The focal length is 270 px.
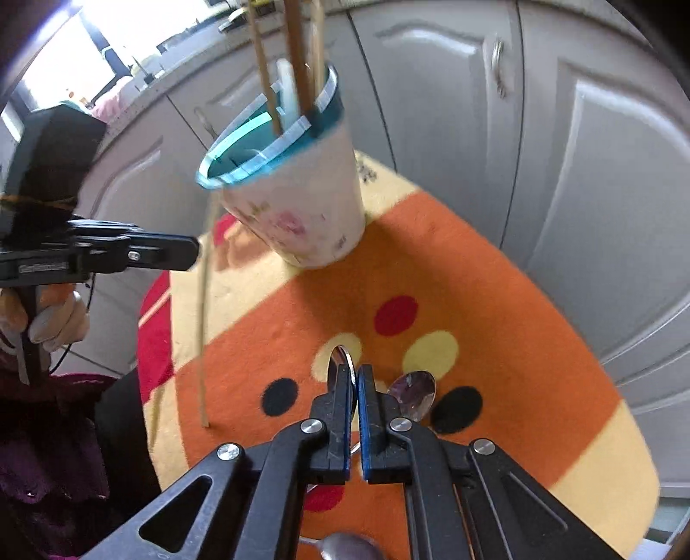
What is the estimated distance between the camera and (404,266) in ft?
0.68

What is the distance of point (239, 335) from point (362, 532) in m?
0.19

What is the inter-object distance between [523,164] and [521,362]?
39.7 cm

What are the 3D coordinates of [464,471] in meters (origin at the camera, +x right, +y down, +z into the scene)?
(0.034, 0.048, 0.061)

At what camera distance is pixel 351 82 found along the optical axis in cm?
51.3

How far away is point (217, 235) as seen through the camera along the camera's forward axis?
31.4 centimetres

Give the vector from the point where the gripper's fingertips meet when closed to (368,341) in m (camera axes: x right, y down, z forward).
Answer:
(0.014, -0.010, 0.060)

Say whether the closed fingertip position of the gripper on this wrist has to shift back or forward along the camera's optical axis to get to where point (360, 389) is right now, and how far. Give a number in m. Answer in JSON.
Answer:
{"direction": "back", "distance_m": 0.024}

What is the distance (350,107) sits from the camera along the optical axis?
57.8cm

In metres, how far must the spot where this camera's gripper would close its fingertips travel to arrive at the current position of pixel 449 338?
0.08

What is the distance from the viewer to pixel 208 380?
0.21m

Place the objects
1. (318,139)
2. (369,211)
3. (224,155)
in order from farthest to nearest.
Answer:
1. (369,211)
2. (224,155)
3. (318,139)

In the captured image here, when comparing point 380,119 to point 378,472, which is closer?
point 378,472

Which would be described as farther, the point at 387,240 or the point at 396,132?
the point at 396,132

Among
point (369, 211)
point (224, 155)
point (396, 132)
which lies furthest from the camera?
point (396, 132)

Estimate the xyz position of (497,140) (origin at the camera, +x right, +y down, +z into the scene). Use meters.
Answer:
(0.274, -0.300, 0.357)

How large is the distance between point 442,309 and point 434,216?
0.308 feet

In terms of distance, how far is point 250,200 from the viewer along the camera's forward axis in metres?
0.15

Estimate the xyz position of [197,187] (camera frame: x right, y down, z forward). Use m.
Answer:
(-0.381, -0.300, 0.549)

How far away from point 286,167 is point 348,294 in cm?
11.1

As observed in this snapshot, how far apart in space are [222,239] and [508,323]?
0.32 meters

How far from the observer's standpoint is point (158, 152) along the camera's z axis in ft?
1.39

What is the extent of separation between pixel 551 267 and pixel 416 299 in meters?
0.45

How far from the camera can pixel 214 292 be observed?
0.865 ft

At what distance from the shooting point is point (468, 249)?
0.20 metres

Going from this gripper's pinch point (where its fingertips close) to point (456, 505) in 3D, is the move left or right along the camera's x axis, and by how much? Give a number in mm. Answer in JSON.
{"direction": "right", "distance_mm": 24}

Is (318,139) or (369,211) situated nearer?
(318,139)
